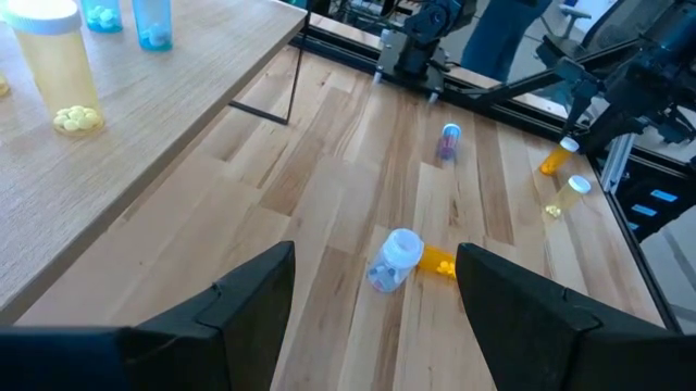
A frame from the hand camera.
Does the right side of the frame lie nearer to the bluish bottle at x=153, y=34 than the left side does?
no
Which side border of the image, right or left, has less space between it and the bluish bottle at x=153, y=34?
left
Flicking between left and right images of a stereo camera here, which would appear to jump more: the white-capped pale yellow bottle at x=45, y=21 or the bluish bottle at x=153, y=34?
the white-capped pale yellow bottle
